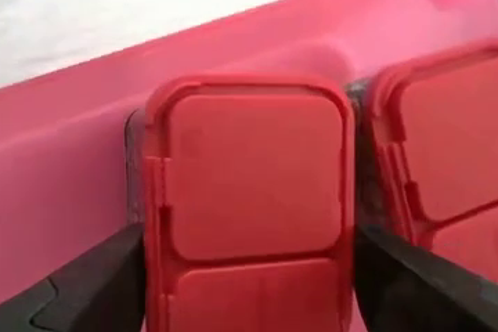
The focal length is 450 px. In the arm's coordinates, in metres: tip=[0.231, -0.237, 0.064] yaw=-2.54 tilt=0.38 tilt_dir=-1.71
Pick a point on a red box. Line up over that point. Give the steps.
Red box: pixel (248, 241)
Where the gripper would land: (256, 245)
Gap right in the picture ≈ -0.004 m
Gap up in the picture ≈ 0.003 m
Picture right, in the arm's axes = (cos(yaw), sin(yaw)) = (cos(-2.54), sin(-2.54)) = (-0.824, -0.566)
Picture up, in the arm's axes = (-sin(yaw), cos(yaw)) = (0.566, -0.824)
Move = gap right · picture right + gap up · picture up = -0.004 · (-0.824, -0.566) + 0.003 · (0.566, -0.824) = (0.005, 0.000) m
Target = tip + move = (0.231, -0.237) + (0.005, 0.000) = (0.236, -0.237) m
Length of the move = √(0.005² + 0.000²) = 0.005 m
Lined up before moving (within 0.02 m)? 0.005 < 0.02, so yes
